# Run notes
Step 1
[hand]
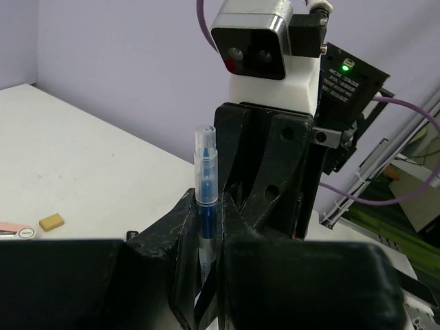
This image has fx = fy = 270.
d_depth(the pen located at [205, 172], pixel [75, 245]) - 7.8 centimeters
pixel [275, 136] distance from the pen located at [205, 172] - 5.8 centimeters
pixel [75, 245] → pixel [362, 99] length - 22.5 centimeters
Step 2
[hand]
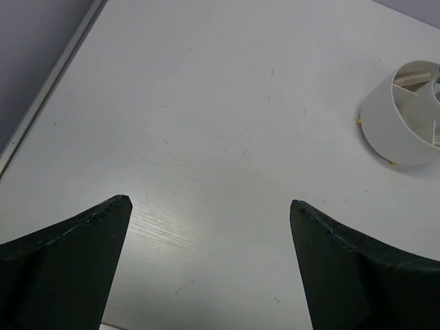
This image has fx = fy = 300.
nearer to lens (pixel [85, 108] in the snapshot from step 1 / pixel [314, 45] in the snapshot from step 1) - pixel [314, 45] in the snapshot from step 1
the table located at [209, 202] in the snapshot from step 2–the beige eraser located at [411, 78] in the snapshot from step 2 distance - 36.8 centimeters
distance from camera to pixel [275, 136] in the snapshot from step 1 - 15.2 centimeters
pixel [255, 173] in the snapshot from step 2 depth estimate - 44.2 centimeters
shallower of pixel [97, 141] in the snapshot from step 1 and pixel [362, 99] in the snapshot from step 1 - pixel [362, 99] in the snapshot from step 1
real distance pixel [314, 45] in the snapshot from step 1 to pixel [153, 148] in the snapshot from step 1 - 68.9 centimeters
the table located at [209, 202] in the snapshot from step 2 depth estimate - 41.6 centimeters
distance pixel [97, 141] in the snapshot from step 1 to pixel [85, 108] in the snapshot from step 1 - 19.6 centimeters
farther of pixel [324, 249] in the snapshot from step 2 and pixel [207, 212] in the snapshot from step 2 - pixel [207, 212] in the snapshot from step 2
